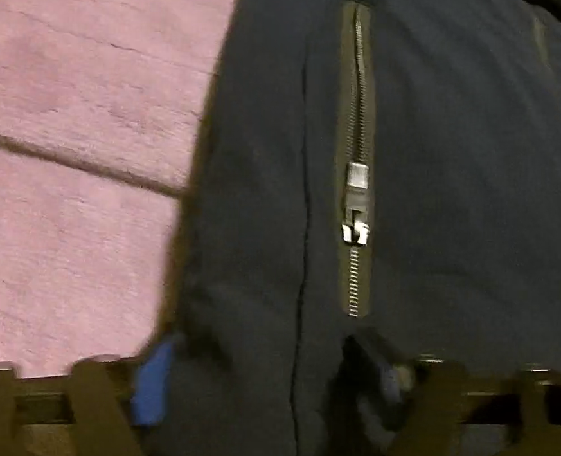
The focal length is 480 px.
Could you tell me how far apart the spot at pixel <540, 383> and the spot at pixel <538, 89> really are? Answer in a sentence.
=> My estimate is 26.4 cm.
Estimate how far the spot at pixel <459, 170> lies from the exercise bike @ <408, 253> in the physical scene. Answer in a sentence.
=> I can't answer that: there isn't an exercise bike in the photo.
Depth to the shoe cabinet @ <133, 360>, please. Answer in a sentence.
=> No shoe cabinet in view, so I can't say.
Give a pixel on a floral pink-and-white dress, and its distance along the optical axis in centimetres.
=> The camera can't see the floral pink-and-white dress from here.
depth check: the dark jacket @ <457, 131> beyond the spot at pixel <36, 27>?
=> Yes.
